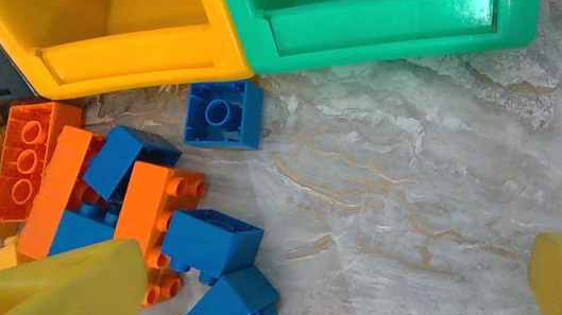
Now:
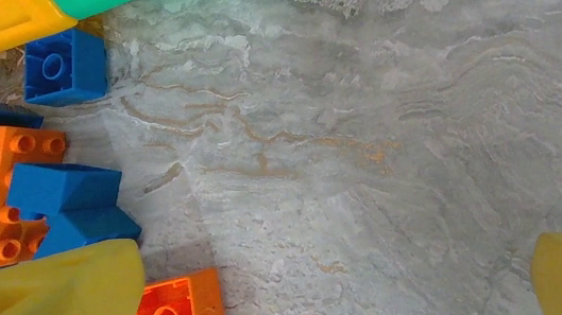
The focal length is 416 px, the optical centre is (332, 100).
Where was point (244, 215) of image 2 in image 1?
[399, 308]
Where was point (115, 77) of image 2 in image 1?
[267, 130]
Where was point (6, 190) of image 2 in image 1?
[158, 234]
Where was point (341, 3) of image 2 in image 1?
[530, 112]
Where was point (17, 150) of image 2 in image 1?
[174, 193]
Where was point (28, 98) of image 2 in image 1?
[187, 140]
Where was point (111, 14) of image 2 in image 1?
hidden
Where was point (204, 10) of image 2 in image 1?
[376, 83]
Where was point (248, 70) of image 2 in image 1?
[419, 157]
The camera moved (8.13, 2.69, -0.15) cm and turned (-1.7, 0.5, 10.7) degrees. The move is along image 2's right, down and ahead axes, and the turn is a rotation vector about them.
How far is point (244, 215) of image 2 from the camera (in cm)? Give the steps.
Match in image 1: (399, 308)
Lens distortion: small
Corrected for the turn = (399, 308) rotated by (1.7, -0.5, -10.7) degrees = (430, 277)
Parallax in x = 430 - 244 = 186 px
Pixels from centre = 430 - 332 = 98 px
Depth = (focal length · move right - pixels from centre · move ahead) / parallax = (416 · 8.13 - 98 · (-0.15)) / 186 = (3382.08 - (-14.7)) / 186 = 3396.78 / 186 = 18.3 cm
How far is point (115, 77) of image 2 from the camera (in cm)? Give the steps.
Match in image 1: (267, 130)
Lens distortion: small
Corrected for the turn = (267, 130) rotated by (1.7, -0.5, -10.7) degrees = (269, 130)
Parallax in x = 269 - 115 = 154 px
Pixels from centre = 269 - 332 = -63 px
Depth = (focal length · move right - pixels from centre · move ahead) / parallax = (416 · 8.13 - (-63) · (-0.15)) / 154 = (3382.08 - 9.45) / 154 = 3372.63 / 154 = 21.9 cm
